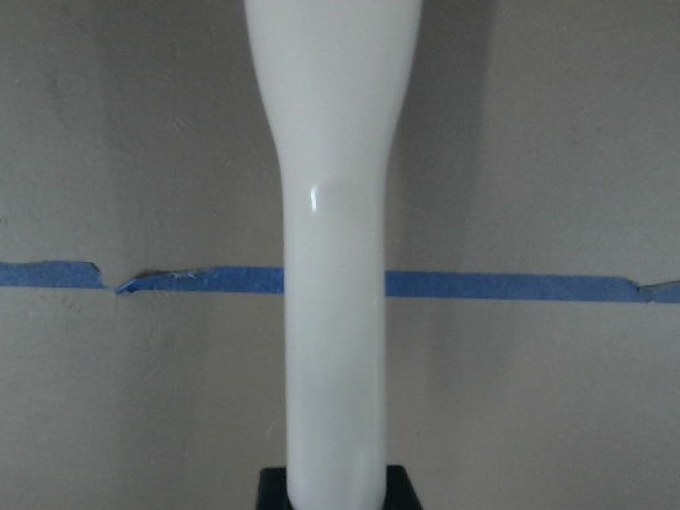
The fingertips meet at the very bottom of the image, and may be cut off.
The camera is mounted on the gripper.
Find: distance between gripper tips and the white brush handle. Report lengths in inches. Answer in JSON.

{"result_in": 4.6}

